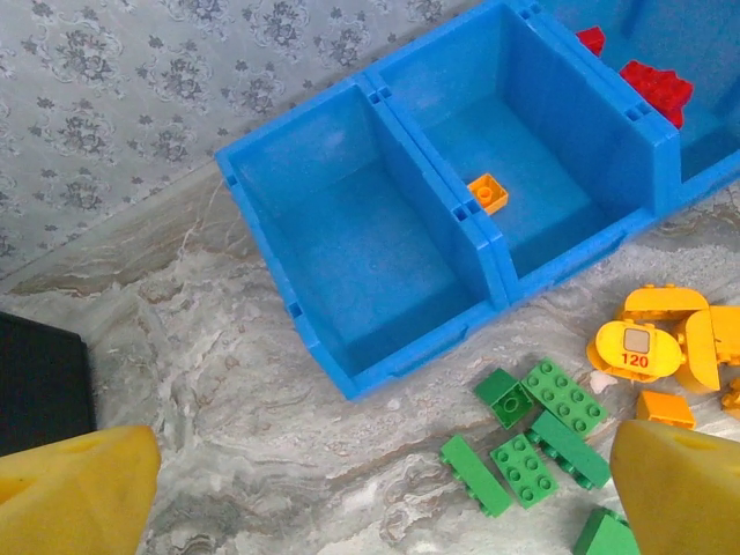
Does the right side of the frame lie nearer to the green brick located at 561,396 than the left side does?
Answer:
yes
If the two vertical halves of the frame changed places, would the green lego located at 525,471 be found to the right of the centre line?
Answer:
no
